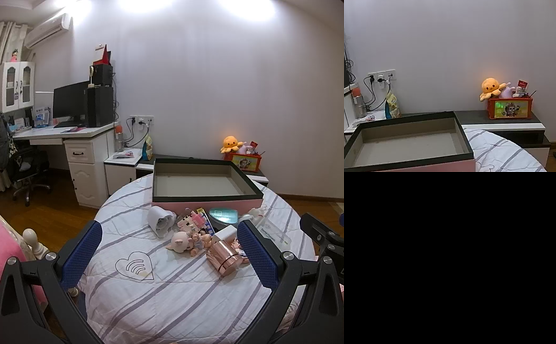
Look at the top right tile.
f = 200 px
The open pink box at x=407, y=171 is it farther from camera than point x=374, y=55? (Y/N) N.
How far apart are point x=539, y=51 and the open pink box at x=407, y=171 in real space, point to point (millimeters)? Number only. 1496
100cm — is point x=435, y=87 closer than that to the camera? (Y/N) N.
